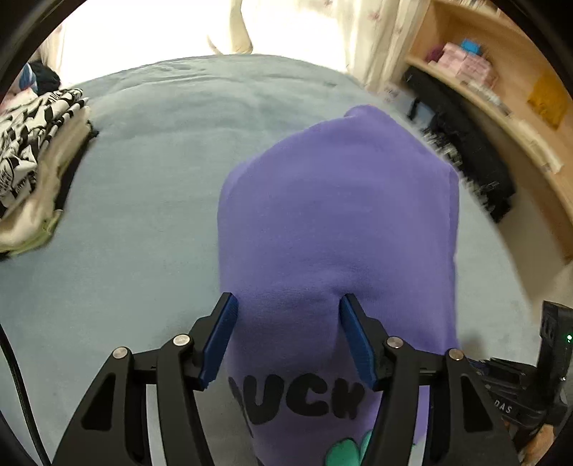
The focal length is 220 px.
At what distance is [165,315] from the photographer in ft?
0.436

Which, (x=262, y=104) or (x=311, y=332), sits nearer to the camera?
(x=311, y=332)

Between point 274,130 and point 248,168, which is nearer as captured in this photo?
point 248,168

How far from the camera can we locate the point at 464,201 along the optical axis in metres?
0.312

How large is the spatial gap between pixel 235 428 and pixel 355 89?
2.485ft

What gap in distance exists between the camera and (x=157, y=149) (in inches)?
9.41

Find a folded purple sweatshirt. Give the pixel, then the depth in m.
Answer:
(340, 222), 0.123 m

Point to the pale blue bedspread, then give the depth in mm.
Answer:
(150, 186), 200 mm

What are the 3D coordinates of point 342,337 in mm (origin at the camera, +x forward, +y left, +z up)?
(99, -28, -46)

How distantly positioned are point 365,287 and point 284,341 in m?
0.050

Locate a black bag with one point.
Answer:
(469, 151)

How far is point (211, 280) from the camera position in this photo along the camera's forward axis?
0.505 ft

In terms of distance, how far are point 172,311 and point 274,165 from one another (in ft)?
0.430

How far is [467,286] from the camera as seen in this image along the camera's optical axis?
203 millimetres

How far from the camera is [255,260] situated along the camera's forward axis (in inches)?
4.87

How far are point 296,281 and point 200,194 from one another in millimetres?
148

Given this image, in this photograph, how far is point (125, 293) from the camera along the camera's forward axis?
135 millimetres

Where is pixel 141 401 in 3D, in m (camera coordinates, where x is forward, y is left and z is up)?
(0.049, 0.050, -0.055)

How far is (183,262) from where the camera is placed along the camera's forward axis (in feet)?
0.518

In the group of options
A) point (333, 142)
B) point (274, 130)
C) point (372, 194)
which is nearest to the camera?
point (372, 194)
